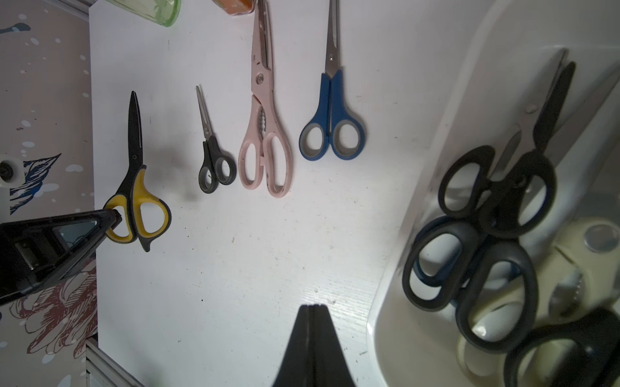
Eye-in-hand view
Does `assert z(the yellow-and-black steel scissors at x=132, y=195) >= z(the black handle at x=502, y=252)` pass, with z the distance along the camera's optical axis? Format: JSON
Answer:
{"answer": "yes"}
If the pink scissors at x=263, y=128 were pushed directly away from the black handle, would it move to the right or left in the image? Format: JSON
Answer:
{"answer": "left"}
If the black handle were shoved to the left across the picture, would it head toward the edge or the middle? Format: JSON
Answer:
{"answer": "the middle"}
Two claims: the yellow-and-black steel scissors at x=132, y=195 is to the left of the pink scissors at x=263, y=128, or the yellow-and-black steel scissors at x=132, y=195 is to the right of the pink scissors at x=263, y=128, from the camera's view. Which direction appears in the true claim: left or right? Format: JSON
Answer:
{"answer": "left"}
